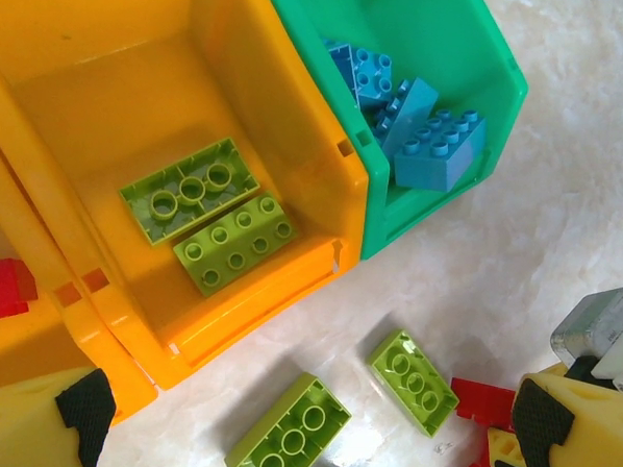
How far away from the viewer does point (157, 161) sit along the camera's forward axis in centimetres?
22.6

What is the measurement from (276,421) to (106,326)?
113 millimetres

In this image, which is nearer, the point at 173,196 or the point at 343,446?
the point at 173,196

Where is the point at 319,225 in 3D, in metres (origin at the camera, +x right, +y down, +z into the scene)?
(0.004, -0.004, 0.223)

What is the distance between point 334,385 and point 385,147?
0.146 m

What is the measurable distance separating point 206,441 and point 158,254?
0.340 feet

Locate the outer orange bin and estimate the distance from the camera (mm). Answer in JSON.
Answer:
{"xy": [7, 338], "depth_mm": 188}

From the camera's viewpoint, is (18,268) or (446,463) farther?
(446,463)

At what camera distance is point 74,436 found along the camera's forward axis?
0.080 meters

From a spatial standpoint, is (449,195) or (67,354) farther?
(449,195)

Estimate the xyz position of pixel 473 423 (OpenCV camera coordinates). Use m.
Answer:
(0.112, 0.132, 0.280)

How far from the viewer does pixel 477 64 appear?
0.776ft

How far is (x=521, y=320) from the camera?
0.310 metres

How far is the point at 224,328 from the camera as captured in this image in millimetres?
193

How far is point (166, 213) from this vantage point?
20.6 cm

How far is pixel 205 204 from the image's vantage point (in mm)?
216

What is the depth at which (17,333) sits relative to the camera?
0.190 metres

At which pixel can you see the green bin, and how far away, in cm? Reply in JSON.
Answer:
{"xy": [470, 51], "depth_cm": 23.6}

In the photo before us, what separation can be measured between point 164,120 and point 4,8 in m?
0.083
